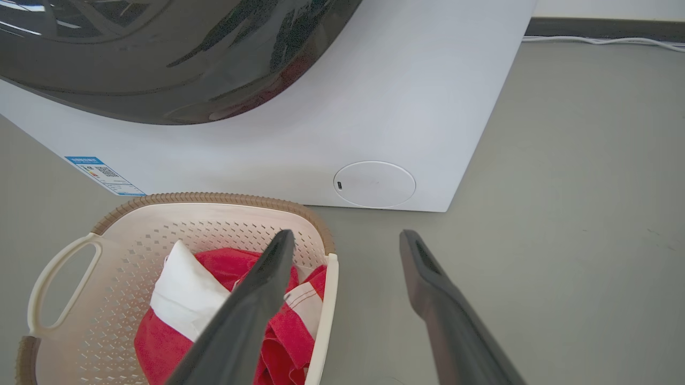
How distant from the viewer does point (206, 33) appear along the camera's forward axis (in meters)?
0.188

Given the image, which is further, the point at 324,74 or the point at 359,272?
the point at 359,272

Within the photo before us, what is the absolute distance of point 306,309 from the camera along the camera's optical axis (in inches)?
10.78

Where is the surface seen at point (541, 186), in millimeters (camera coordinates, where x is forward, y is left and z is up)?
(430, -336, 7)

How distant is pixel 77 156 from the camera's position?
39.6 cm

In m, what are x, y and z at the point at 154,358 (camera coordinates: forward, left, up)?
(0.270, 0.202, -0.181)

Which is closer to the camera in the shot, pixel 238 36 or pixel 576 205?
pixel 238 36

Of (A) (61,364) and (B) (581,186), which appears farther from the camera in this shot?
(B) (581,186)

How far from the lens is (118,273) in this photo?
306 millimetres

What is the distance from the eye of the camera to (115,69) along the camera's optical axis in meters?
0.224

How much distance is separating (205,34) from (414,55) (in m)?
0.159

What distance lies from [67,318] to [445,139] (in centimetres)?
44.0

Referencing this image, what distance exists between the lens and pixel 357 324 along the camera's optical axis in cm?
34.4

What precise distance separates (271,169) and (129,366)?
0.286 meters

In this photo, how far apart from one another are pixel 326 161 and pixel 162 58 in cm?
19.2

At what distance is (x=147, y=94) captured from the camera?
9.30 inches

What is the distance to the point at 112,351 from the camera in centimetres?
28.2
